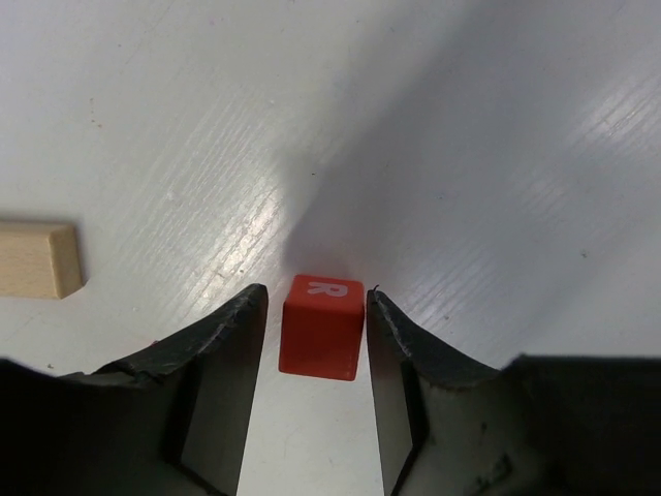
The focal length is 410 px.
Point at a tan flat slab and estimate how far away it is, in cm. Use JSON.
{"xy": [36, 258], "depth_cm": 16.0}
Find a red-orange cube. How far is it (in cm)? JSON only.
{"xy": [323, 326], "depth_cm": 14.0}
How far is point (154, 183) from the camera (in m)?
0.16
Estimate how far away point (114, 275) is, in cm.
17.6
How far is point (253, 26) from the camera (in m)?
0.14
